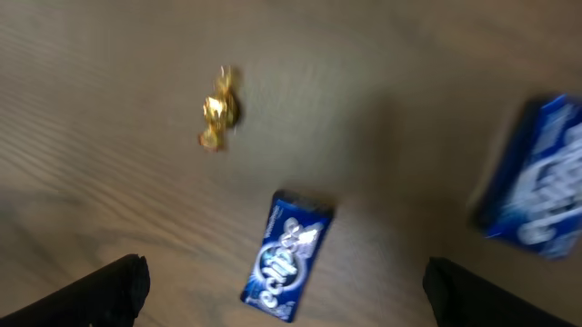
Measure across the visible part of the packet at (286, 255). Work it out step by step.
Real size ≈ 3.4 cm
Opposite edges: (261, 247), (313, 264)
Size in the image = sqrt((313 - 261)^2 + (264 - 247)^2) = 55 px
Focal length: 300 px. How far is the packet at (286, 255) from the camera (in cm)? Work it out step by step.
Distance from the camera = focal length * real size / size in the image = 300 * 3.4 / 55 = 18.5 cm
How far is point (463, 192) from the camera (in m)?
0.174
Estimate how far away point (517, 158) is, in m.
0.155
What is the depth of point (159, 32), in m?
0.202
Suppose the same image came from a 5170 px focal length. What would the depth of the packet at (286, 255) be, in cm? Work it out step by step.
Distance from the camera = focal length * real size / size in the image = 5170 * 3.4 / 55 = 319.6 cm
